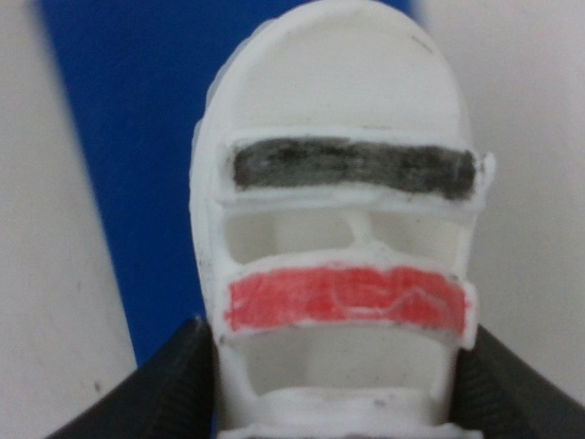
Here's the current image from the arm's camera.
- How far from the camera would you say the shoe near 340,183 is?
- Around 9.0 cm.
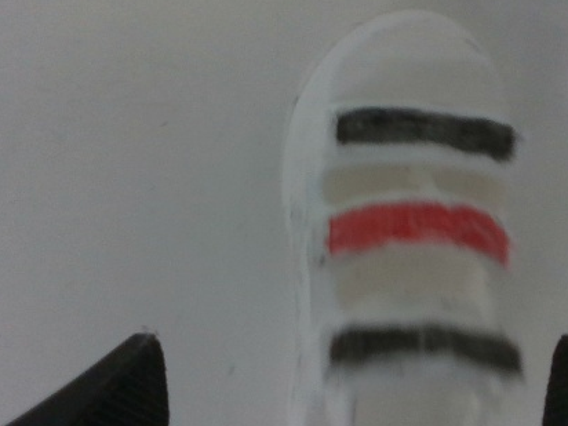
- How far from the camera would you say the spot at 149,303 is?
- Around 17.0 cm.
